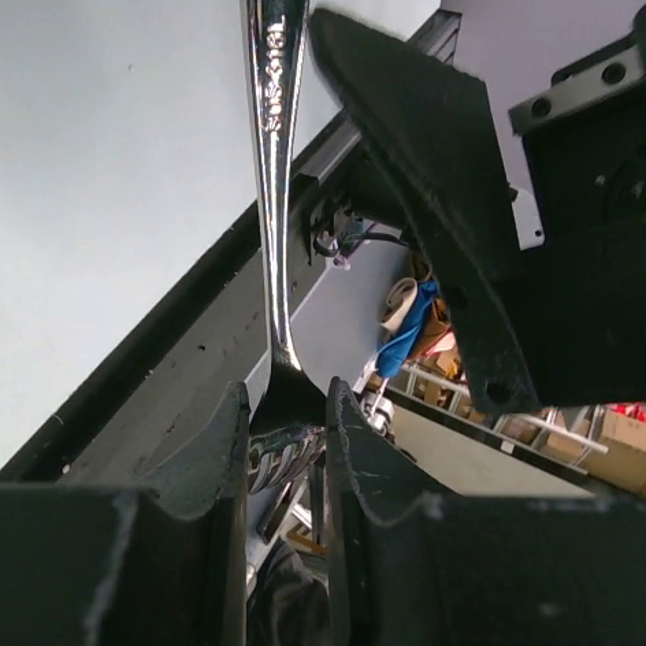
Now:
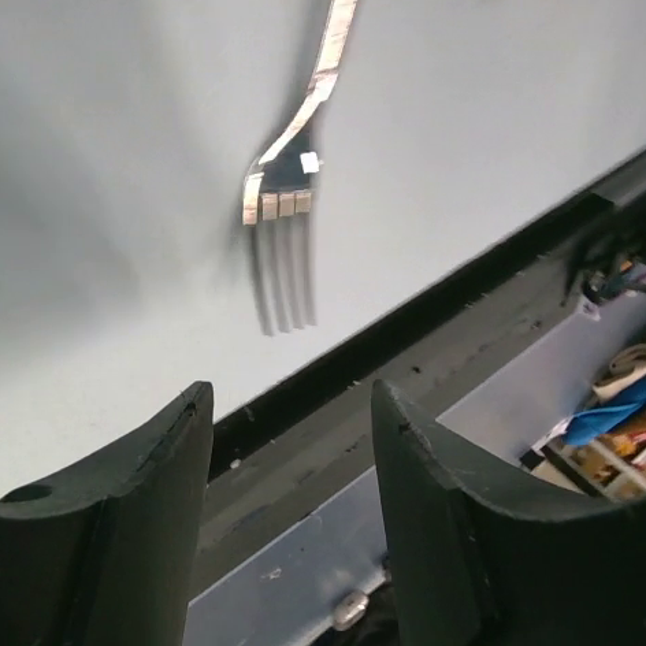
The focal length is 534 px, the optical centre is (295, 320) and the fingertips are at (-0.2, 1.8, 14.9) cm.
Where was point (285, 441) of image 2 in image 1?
[105, 437]
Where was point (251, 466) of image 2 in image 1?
[81, 467]
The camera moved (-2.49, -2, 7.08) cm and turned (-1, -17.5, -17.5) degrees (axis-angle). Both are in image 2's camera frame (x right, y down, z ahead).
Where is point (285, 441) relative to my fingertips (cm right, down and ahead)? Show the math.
Match in image 1: (105, 437)
Lens distortion: small
Without the rotation = (105, 437) rotated by (1, 17.5, 17.5) degrees = (251, 386)
Parallax in y = 386 - 441 = -55 px
Pixels from centre = 386 - 320 = 66 px
Depth = (focal length × move down - pixels from centre × move ahead) / parallax = (534 × (-2) - 66 × 7.08) / (-55) = (-1068 - 467.28) / (-55) = -1535.28 / (-55) = 27.9 cm
Right of the camera = (x - centre x) × depth / focal length = (285 - 295) × 27.9 / 534 = -0.5 cm
Down from the camera = (y - centre y) × depth / focal length = (441 - 320) × 27.9 / 534 = 6.3 cm
From the fingertips = (right, down, depth) - fingertips = (-0.5, 6.3, 27.9) - (-0.2, 1.8, 14.9) = (-0.3, 4.5, 13.0) cm
Would closing now pinch that exact spot? no
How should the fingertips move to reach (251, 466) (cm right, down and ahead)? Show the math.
Match in image 1: (81, 467)
Lens distortion: small
Without the rotation = (81, 467) rotated by (1, 17.5, 17.5) degrees = (223, 404)
Parallax in y = 404 - 466 = -62 px
Pixels from centre = 404 - 320 = 84 px
Depth = (focal length × move down - pixels from centre × move ahead) / parallax = (534 × (-2) - 84 × 7.08) / (-62) = (-1068 - 594.72) / (-62) = -1662.72 / (-62) = 26.8 cm
Right of the camera = (x - centre x) × depth / focal length = (251 - 295) × 26.8 / 534 = -2.2 cm
Down from the camera = (y - centre y) × depth / focal length = (466 - 320) × 26.8 / 534 = 7.3 cm
From the fingertips = (right, down, depth) - fingertips = (-2.2, 7.3, 26.8) - (-0.2, 1.8, 14.9) = (-2.0, 5.5, 11.9) cm
Would closing now pinch that exact spot? no
